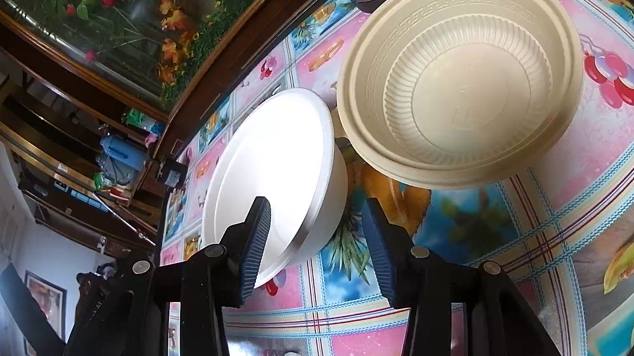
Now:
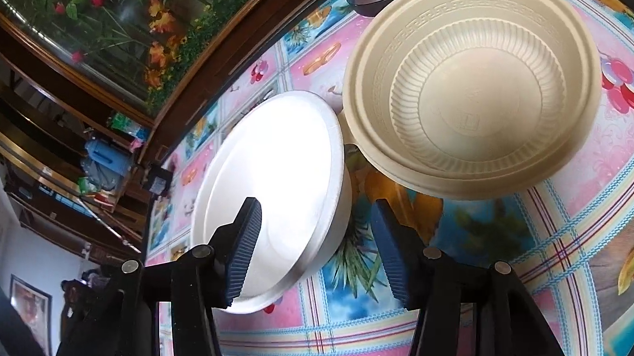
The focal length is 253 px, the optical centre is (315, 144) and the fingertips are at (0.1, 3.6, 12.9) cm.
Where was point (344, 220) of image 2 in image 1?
[339, 209]
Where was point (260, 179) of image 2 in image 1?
[265, 170]
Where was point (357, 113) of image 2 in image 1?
[350, 110]
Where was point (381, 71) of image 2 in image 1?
[375, 68]
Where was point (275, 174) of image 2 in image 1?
[279, 166]
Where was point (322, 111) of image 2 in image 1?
[318, 108]
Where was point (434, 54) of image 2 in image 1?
[428, 50]
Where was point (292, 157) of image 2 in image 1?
[294, 150]
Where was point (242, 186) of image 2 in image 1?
[249, 180]
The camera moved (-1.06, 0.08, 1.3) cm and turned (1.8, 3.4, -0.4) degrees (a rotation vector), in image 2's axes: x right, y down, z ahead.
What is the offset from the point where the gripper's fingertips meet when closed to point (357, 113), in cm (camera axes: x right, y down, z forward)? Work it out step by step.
Match in image 1: (350, 110)
Lens distortion: small
Without the rotation = (350, 110) rotated by (-1.8, -3.4, 0.4) degrees = (335, 118)
Disparity in x = 335 − 357 = -22 px
Pixels from centre = 335 − 315 = 20 px
Depth = (focal length × move right − pixels from centre × move ahead) / disparity = (253 × (-1.06) − 20 × 1.3) / (-22) = (-268.18 − 26) / (-22) = -294.18 / (-22) = 13.4 cm
Right of the camera = (x − centre x) × depth / focal length = (357 − 315) × 13.4 / 253 = 2.2 cm
Down from the camera = (y − centre y) × depth / focal length = (113 − 144) × 13.4 / 253 = -1.6 cm
From the fingertips = (right, down, depth) − fingertips = (2.2, -1.6, 13.4) − (0.1, 3.6, 12.9) = (2.1, -5.2, 0.5) cm
Between the fingers? no
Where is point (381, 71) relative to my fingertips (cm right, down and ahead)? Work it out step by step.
Match in image 1: (375, 68)
Lens distortion: small
Without the rotation = (375, 68) rotated by (-1.8, -3.4, 0.4) degrees = (359, 78)
Disparity in x = 359 − 381 = -22 px
Pixels from centre = 359 − 315 = 44 px
Depth = (focal length × move right − pixels from centre × move ahead) / disparity = (253 × (-1.06) − 44 × 1.3) / (-22) = (-268.18 − 57.2) / (-22) = -325.38 / (-22) = 14.8 cm
Right of the camera ≈ 4.1 cm
Down from the camera ≈ -4.5 cm
From the fingertips = (right, down, depth) − fingertips = (4.1, -4.5, 14.8) − (0.1, 3.6, 12.9) = (4.0, -8.1, 1.9) cm
Between the fingers? no
